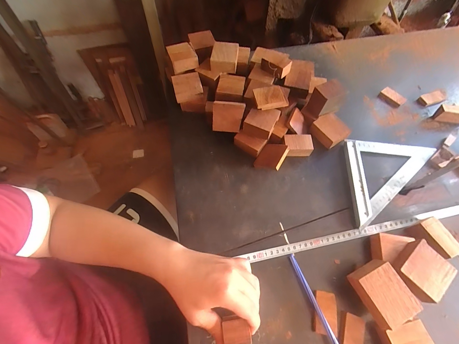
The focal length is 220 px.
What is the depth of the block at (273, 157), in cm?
43.0
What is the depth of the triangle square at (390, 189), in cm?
41.9
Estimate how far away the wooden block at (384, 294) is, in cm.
30.5
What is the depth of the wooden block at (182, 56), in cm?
48.8
